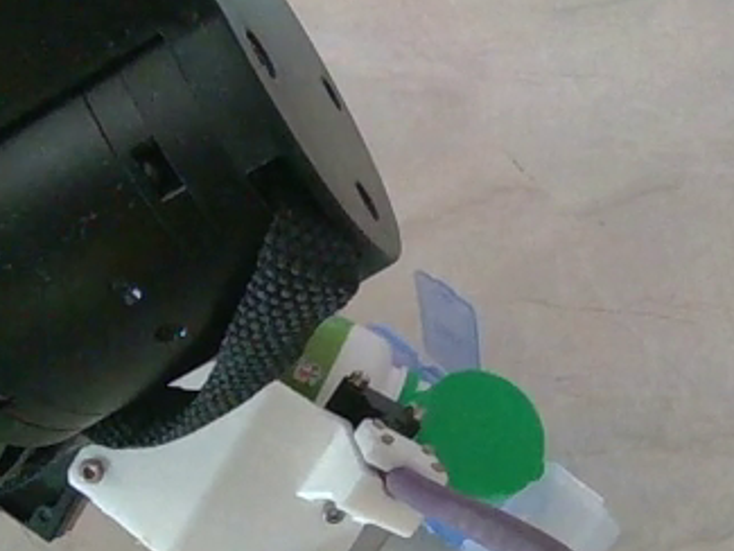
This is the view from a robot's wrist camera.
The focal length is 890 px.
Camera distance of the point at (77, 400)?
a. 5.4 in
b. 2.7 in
a.
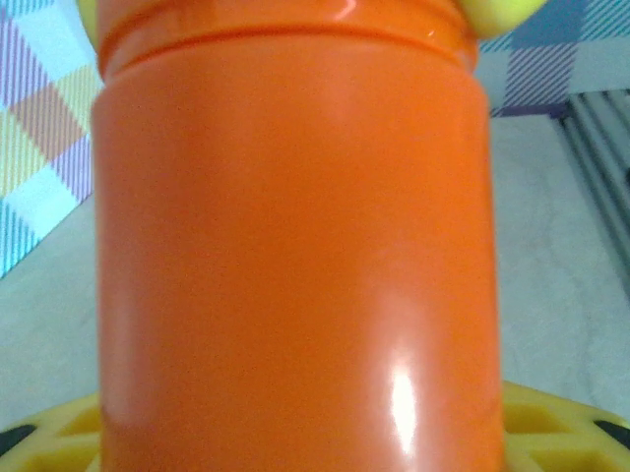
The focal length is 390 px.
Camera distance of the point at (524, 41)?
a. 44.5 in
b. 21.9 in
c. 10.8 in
b.
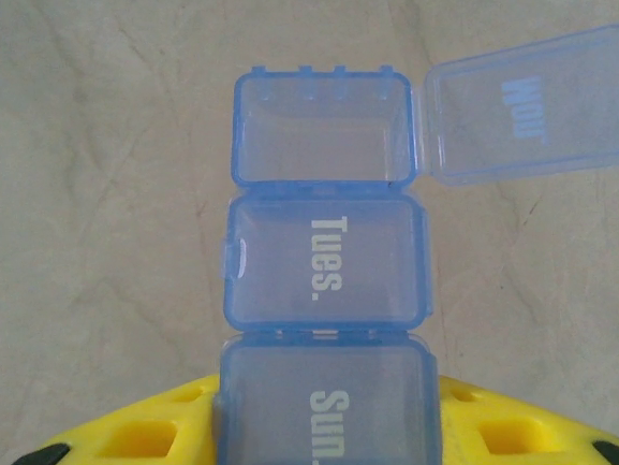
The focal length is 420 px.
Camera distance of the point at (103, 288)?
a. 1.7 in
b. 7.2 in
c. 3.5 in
b.
